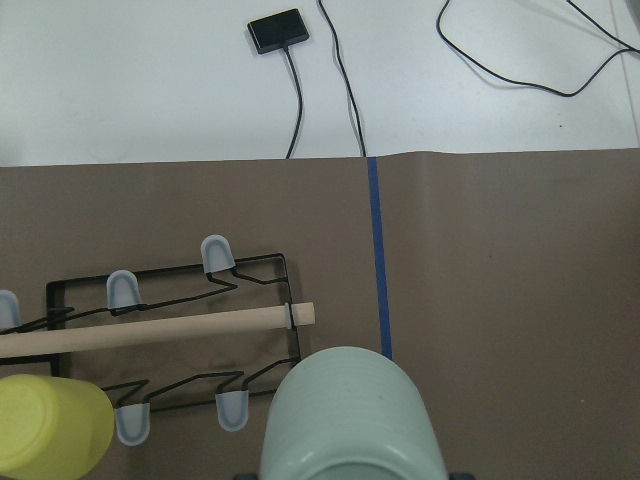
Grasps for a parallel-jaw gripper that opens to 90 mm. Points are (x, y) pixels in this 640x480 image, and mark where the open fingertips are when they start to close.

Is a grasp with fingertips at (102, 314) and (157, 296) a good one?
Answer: Yes

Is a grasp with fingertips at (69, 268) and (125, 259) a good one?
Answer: No

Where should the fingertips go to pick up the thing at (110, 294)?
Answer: [[120, 328], [140, 264]]

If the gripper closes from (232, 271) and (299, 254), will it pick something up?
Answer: No

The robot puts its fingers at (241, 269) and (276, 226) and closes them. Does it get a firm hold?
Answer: No

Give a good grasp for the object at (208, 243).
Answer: [[194, 265], [245, 257]]

